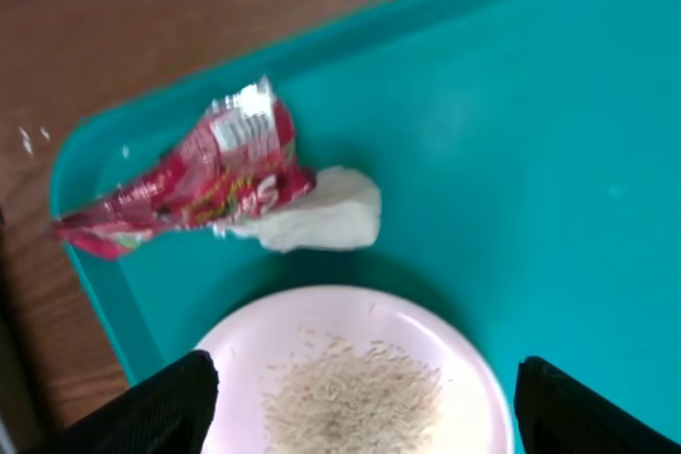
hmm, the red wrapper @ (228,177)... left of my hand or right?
left

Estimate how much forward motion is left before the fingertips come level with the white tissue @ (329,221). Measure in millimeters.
97

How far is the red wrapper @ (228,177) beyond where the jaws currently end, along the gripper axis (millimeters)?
112

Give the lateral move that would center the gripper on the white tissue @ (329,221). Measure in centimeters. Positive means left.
+1.7

